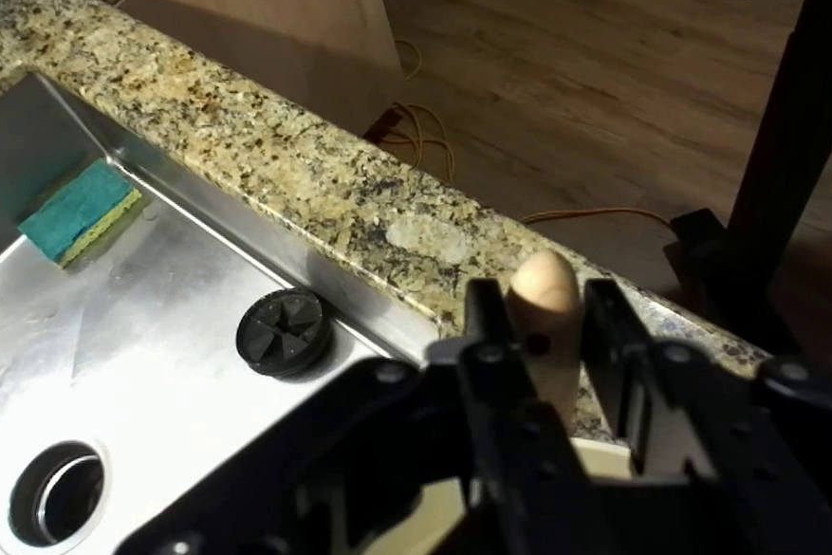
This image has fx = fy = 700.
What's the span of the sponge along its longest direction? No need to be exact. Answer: 11 cm
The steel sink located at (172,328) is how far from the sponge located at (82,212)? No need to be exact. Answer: 18 cm
